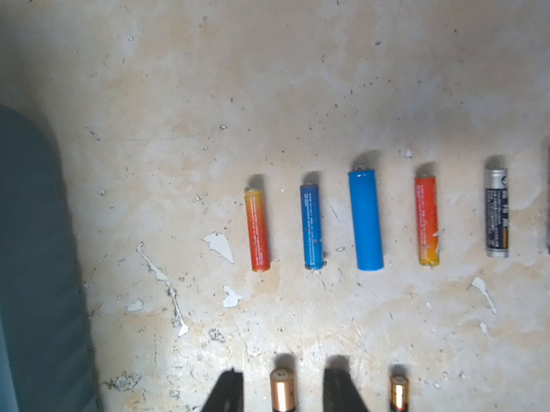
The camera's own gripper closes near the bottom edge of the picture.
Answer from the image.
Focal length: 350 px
- how much to move the arm left or right and up or down so it lines up with the blue battery @ (360, 178)
- 4.6 cm to the right; 1.4 cm up
- how much to move the arm left or right and up or down so it lines up with the orange battery @ (423, 182)
- 7.8 cm to the right; 1.2 cm up
- Is the gripper pointing at the black-and-gold battery @ (282, 379) tightly enough, meaning within 5 cm? True or false?
- False
